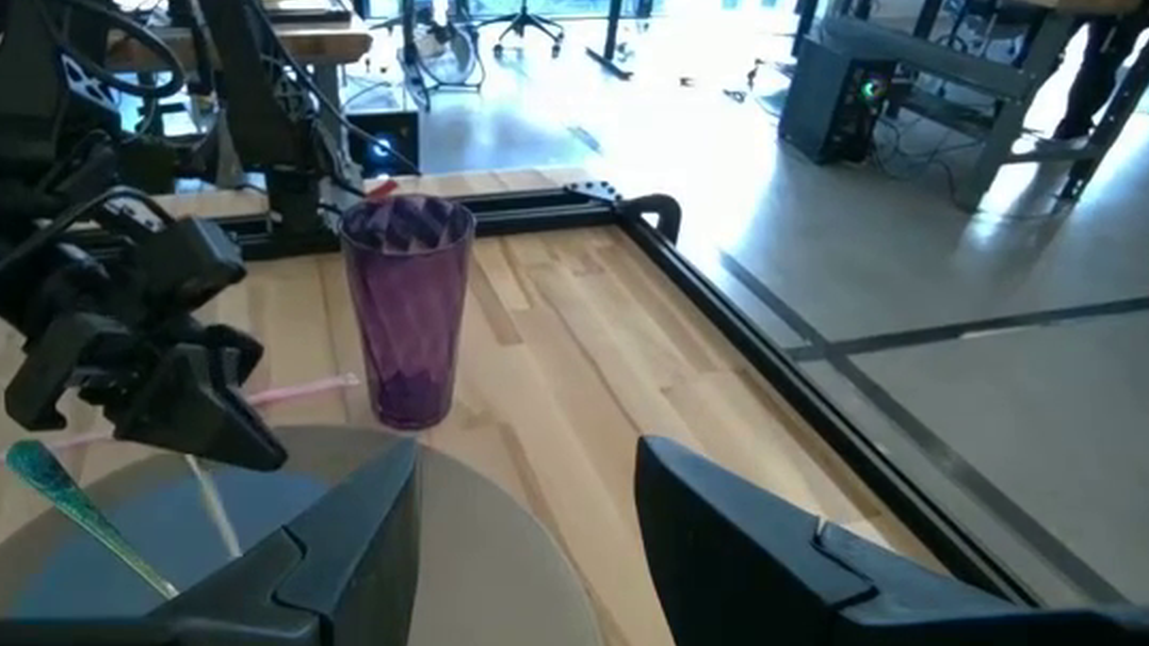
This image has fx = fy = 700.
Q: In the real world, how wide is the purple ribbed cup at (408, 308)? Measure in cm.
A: Close to 7.3 cm.
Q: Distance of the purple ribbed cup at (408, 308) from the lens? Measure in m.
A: 0.452 m, roughly.
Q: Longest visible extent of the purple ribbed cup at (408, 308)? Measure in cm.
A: It measures roughly 17.0 cm.
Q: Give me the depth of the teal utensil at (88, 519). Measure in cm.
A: It's roughly 35.7 cm from the lens.
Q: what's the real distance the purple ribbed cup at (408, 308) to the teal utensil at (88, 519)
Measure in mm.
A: Estimated: 217 mm.
